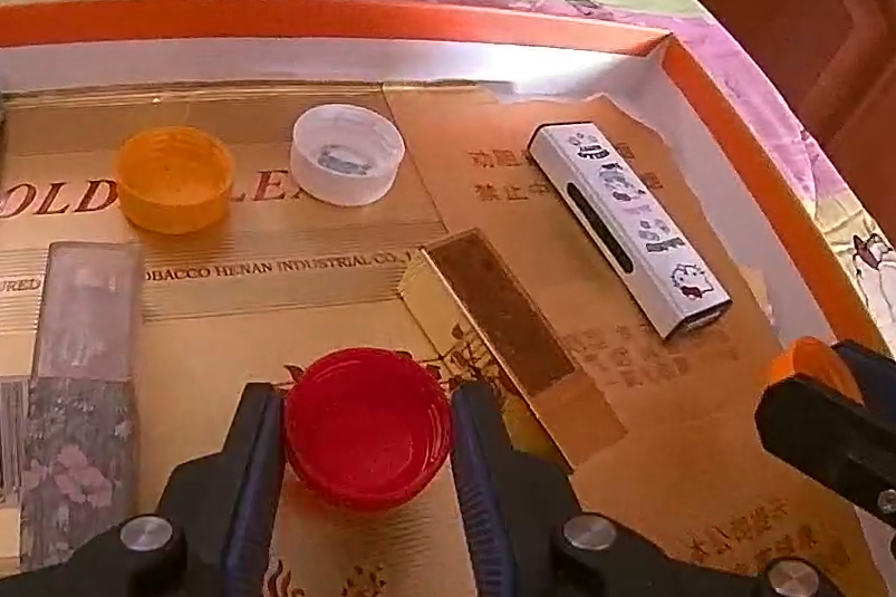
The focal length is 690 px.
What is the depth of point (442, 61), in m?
0.220
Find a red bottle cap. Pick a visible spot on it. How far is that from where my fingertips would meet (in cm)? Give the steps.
Where the fingertips would meet: at (369, 404), depth ≈ 13.1 cm
Red bottle cap: at (367, 420), depth ≈ 12.6 cm
Forward = object depth − fingertip depth = 12.6 − 13.1 = -0.5 cm
Right of the fingertips ≈ 0.0 cm
Down from the fingertips ≈ 0.2 cm
Total distance = √(forward² + right² + down²) = √((-0.5)² + 0.0² + 0.2²) = 0.5 cm
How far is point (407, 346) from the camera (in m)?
0.156
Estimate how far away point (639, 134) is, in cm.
23.7
